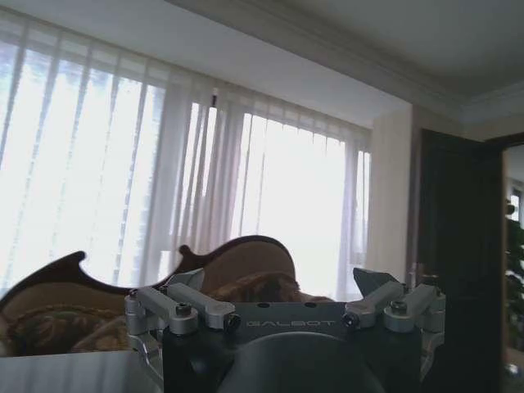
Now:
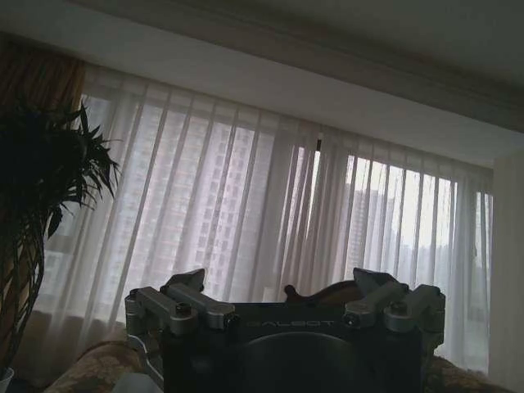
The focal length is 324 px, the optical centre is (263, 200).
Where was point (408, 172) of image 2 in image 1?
[301, 131]
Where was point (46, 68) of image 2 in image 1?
out of view
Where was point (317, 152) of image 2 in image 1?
[212, 109]
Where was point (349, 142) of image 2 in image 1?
[245, 99]
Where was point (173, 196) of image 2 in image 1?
[44, 155]
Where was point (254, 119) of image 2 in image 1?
[140, 69]
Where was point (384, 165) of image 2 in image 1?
[279, 124]
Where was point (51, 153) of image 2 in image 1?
out of view
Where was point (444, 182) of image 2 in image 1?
[333, 142]
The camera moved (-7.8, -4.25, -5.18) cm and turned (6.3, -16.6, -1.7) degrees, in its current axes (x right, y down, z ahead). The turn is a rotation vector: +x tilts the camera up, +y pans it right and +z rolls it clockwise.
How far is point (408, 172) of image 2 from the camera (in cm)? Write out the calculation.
In image 1: (301, 131)
Lens distortion: small
With the camera's turn undone = (301, 131) rotated by (-6.3, 16.6, 1.7) degrees = (403, 166)
Parallax in y = 166 - 172 = -6 px, too small to triangulate
Depth by eye ~ 301.8 cm
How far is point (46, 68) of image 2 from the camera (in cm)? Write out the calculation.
In image 1: out of view, so can't triangulate
Depth by eye ~ 231.8 cm
